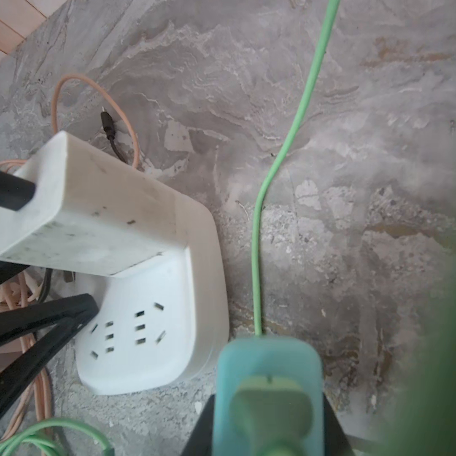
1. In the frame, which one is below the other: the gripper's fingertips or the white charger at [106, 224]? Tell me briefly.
In the frame, the gripper's fingertips are below the white charger at [106, 224].
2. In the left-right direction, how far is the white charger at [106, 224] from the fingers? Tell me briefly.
Roughly 5.3 cm left.
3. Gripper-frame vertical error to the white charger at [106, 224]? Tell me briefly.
Looks like 4.8 cm up.
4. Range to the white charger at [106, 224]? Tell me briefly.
About 10.3 cm.
